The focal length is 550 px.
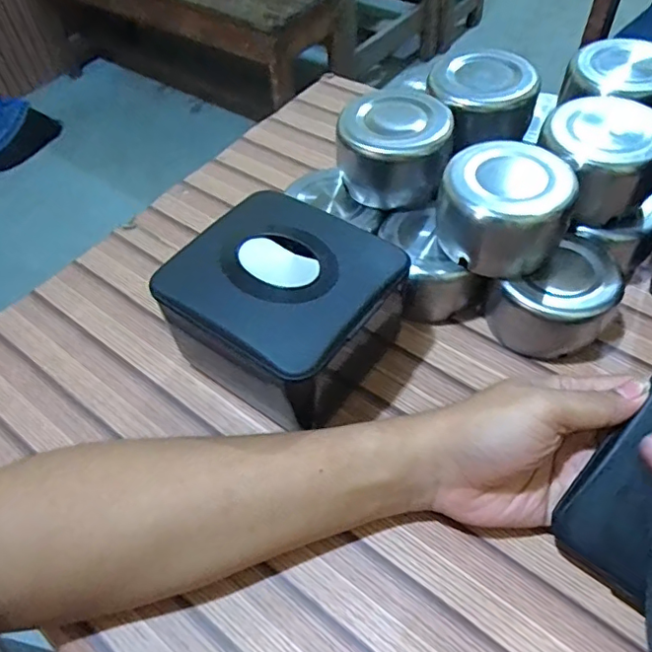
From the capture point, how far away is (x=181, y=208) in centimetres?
51.2

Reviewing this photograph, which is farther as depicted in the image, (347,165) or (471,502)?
(347,165)

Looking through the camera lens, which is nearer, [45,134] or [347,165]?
[347,165]

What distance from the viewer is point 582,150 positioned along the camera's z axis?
37.8cm

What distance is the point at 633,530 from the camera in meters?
0.276

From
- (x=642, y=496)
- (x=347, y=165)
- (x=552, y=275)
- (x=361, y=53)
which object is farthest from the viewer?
(x=361, y=53)

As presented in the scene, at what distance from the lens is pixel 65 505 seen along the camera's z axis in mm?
263

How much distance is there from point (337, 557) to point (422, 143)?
0.274 metres

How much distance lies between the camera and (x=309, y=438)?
301 mm

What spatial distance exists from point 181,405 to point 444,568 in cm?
19.8

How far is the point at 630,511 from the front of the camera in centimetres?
27.9

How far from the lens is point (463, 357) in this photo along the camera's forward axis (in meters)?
0.389

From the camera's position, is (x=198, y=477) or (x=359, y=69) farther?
(x=359, y=69)

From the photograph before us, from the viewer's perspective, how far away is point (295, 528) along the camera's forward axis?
0.940ft

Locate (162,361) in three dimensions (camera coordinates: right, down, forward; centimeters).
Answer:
(-12.1, 2.6, 40.5)

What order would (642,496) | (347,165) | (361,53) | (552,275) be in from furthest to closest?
(361,53)
(347,165)
(552,275)
(642,496)

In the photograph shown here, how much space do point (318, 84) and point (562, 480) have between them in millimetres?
501

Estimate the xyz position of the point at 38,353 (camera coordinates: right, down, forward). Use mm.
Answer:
(-217, 21, 413)

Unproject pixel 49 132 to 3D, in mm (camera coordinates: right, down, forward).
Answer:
(-975, -681, 1956)

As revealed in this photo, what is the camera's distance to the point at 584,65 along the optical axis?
0.422 meters

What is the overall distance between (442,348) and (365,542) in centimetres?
14.6

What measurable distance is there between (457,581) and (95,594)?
19.0 cm

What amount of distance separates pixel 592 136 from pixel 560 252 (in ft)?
0.264
